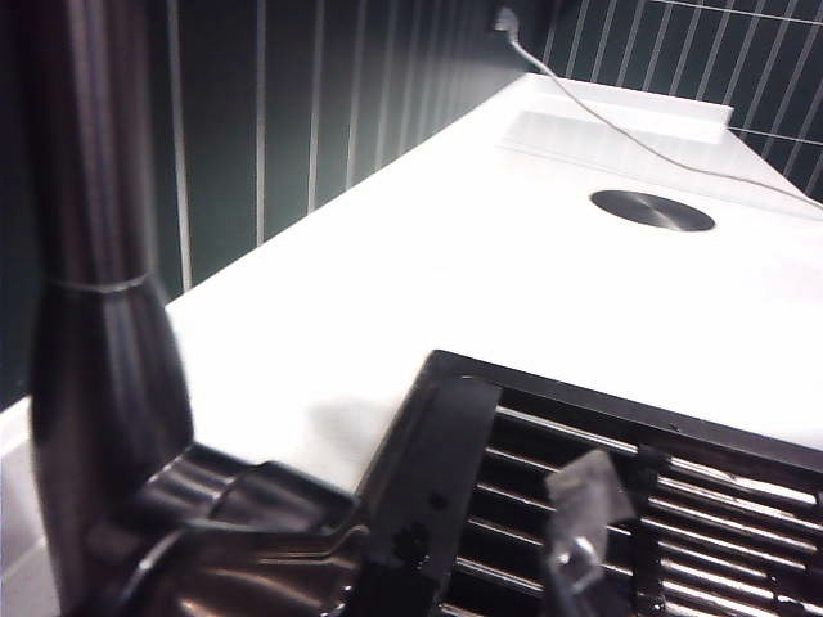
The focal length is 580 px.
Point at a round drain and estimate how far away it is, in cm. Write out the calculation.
Location: (644, 208)
Edge pixels: (592, 195), (713, 225)
Size in the image = √((713 - 592)² + (225 - 195)²) = 125 px
Real size ≈ 16.4 cm
Depth = focal length · real size / size in the image = 580 · 16.4 / 125 = 76.1 cm
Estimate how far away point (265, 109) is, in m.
0.347
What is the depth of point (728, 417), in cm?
38.6
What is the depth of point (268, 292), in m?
0.380
